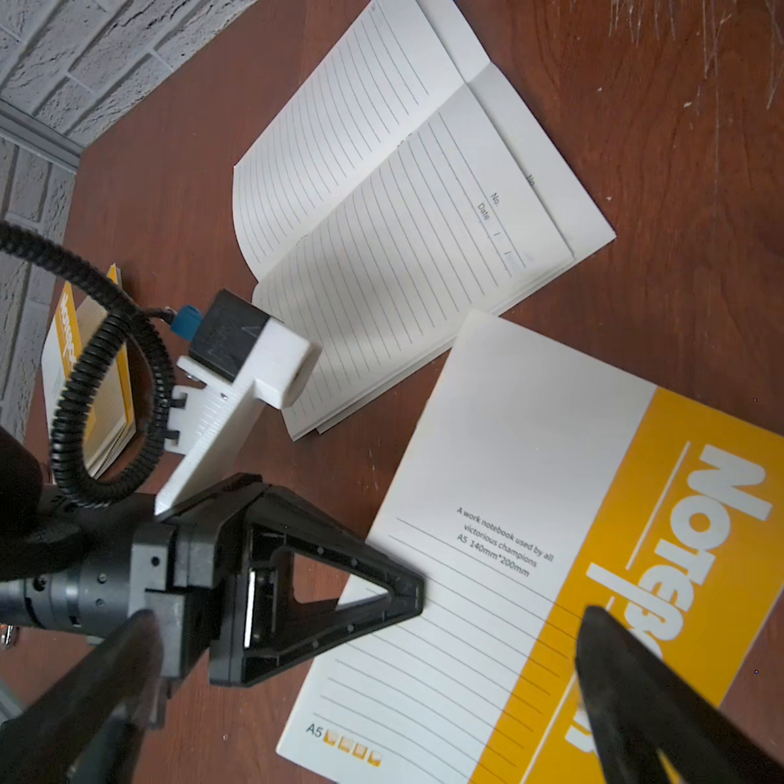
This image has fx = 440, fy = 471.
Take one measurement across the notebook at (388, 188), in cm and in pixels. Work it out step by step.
Actual size: about 21.9 cm
Edges: (257, 277), (521, 100)
Size in the image = sqrt((521 - 257)^2 + (277 - 100)^2) = 318 px
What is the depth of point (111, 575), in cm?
17.1
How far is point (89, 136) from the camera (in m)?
0.71
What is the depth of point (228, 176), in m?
0.42
